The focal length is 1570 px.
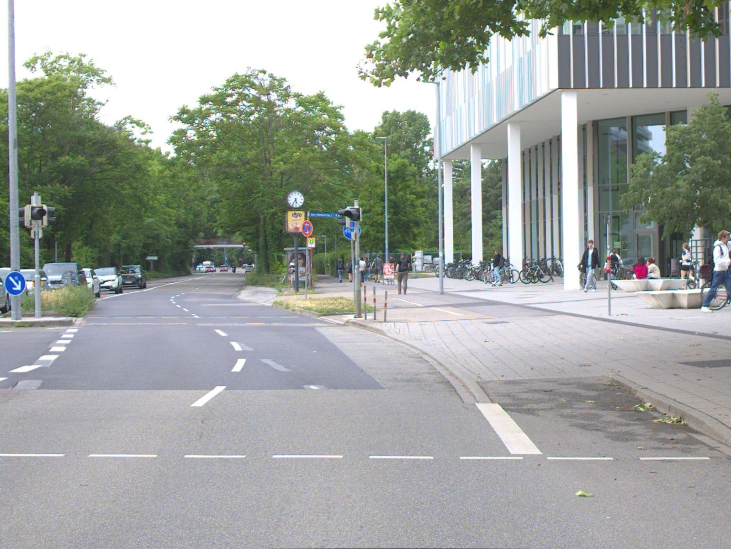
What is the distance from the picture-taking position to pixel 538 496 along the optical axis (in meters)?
10.2

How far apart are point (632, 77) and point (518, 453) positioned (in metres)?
52.5

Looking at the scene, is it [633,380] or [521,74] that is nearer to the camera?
[633,380]

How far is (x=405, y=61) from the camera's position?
62.3ft

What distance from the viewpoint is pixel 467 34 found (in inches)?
818

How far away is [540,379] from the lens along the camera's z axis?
778 inches

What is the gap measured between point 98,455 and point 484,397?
6467 millimetres

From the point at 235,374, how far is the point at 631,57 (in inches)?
1765

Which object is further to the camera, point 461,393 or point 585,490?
point 461,393

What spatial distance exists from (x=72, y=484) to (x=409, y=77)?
396 inches

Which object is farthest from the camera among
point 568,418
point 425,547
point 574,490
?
point 568,418

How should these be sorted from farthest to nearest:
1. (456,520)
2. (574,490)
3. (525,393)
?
(525,393)
(574,490)
(456,520)

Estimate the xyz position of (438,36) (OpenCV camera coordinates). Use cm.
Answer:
(89, -287, 1902)

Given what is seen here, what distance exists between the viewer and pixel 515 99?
7607cm

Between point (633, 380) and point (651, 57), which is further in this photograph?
point (651, 57)

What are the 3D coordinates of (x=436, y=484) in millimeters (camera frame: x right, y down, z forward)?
(485, 1429, 10754)

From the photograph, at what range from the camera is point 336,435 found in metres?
13.7

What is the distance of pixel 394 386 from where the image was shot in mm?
19171

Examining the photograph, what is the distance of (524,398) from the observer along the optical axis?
57.2 feet

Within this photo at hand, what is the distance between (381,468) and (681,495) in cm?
232

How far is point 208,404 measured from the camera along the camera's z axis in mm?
16481

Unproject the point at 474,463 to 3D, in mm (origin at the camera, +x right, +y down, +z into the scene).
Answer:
(831, 1432, 11968)

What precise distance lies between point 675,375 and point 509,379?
2130mm
